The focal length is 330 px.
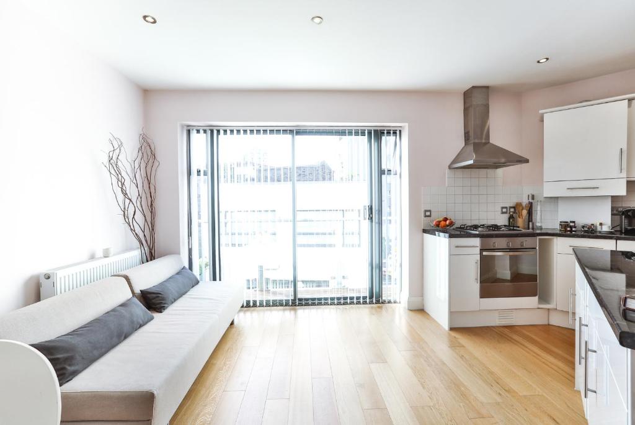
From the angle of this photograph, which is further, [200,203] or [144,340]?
[200,203]

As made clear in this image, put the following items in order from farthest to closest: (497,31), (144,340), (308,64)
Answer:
(308,64), (497,31), (144,340)

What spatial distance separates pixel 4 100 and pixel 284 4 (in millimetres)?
1803

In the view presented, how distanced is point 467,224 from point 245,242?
269 cm

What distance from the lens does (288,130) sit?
13.3ft

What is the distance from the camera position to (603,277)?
56.4 inches

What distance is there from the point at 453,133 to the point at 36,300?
423 cm

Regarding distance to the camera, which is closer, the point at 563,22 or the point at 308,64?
the point at 563,22

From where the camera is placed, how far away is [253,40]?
266 cm

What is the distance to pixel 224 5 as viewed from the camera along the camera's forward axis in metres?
2.20

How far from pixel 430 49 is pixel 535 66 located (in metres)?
1.19

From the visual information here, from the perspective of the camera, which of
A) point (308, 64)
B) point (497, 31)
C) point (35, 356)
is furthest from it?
point (308, 64)

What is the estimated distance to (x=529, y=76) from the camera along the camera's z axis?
3.46 metres

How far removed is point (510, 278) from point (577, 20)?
2.30 metres

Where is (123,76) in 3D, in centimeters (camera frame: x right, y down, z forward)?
(-195, -137, 337)

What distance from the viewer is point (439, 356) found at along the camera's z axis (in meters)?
2.76

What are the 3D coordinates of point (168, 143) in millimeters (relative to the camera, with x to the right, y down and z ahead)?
(-1704, -797, 3830)

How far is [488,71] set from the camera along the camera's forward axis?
3.34 m

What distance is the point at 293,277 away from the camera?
4.13m

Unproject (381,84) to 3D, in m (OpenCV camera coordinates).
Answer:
(0.71, -1.41, 3.67)

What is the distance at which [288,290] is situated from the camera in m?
4.15

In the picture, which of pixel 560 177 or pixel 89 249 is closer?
pixel 89 249

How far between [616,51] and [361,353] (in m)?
3.44
